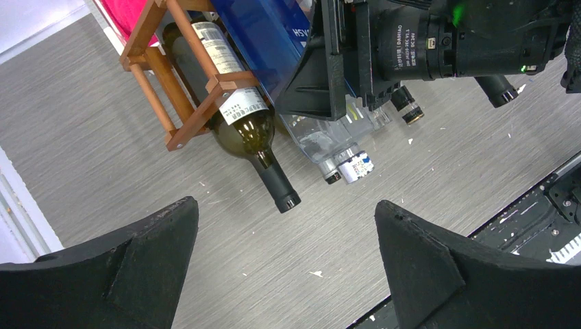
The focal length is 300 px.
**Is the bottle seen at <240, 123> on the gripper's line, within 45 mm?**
Nope.

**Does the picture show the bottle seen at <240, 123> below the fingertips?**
Nope.

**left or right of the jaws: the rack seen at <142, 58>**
Left.

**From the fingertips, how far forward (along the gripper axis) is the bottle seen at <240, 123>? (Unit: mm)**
169 mm.

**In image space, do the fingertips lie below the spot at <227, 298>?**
Nope.

